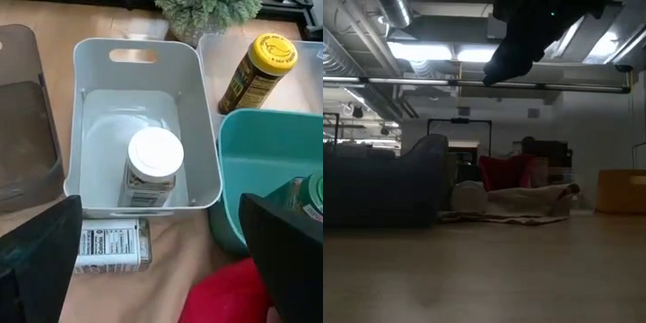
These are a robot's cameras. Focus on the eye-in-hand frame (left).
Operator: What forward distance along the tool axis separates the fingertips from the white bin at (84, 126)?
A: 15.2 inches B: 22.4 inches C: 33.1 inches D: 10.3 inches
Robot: D
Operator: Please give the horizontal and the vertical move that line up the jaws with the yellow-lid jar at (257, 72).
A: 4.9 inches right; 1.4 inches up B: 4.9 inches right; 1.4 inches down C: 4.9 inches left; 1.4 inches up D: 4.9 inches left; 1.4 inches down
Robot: A
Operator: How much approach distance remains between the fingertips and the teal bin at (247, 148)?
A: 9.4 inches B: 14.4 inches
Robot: A
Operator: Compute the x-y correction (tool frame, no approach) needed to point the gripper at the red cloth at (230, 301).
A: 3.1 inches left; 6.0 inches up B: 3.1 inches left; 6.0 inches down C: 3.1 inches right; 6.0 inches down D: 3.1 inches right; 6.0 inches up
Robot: C
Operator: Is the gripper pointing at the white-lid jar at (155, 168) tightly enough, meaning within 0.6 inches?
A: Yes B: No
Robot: B
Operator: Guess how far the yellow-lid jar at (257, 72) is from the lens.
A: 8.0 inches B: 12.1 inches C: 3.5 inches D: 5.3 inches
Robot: B
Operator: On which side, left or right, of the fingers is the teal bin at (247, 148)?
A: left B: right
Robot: B
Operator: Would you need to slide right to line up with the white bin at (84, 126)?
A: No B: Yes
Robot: A
